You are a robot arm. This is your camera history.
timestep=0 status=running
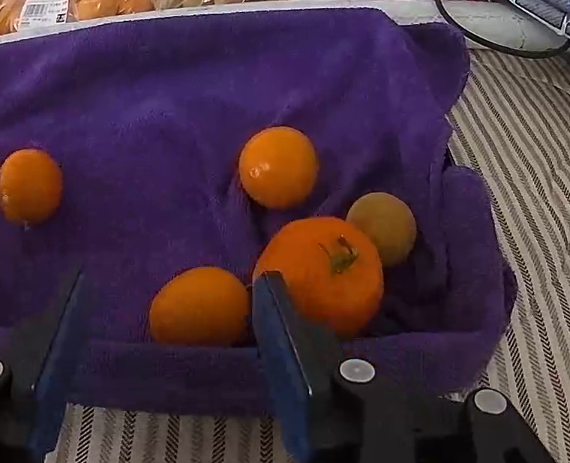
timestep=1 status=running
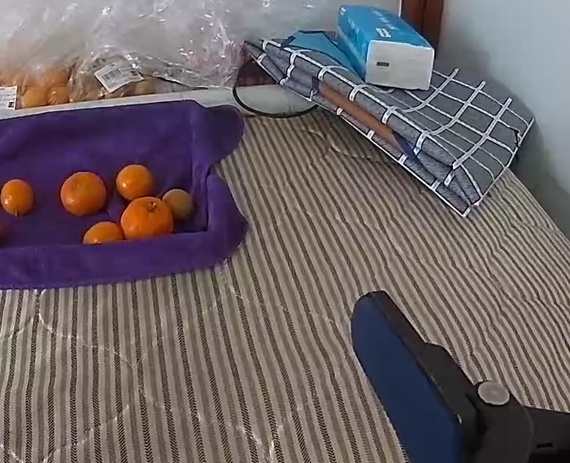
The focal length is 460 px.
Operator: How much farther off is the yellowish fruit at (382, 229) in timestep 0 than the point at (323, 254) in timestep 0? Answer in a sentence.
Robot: The extra depth of the yellowish fruit at (382, 229) in timestep 0 over the point at (323, 254) in timestep 0 is 2.3 cm.
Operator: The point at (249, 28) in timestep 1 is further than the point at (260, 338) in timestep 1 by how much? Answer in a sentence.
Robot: Behind the point at (260, 338) in timestep 1, at a greater camera distance, sits the point at (249, 28) in timestep 1, by 15.3 cm.
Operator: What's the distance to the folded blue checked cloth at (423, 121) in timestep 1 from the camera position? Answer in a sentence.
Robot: The estimated depth of the folded blue checked cloth at (423, 121) in timestep 1 from the camera is 47.3 cm.
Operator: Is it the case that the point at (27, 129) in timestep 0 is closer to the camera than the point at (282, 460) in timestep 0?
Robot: no
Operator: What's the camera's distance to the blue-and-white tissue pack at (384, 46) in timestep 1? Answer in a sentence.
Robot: The blue-and-white tissue pack at (384, 46) in timestep 1 has a depth from the camera of 50.1 cm.
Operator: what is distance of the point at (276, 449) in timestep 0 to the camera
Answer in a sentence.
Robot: The point at (276, 449) in timestep 0 is at a depth of 14.5 cm.
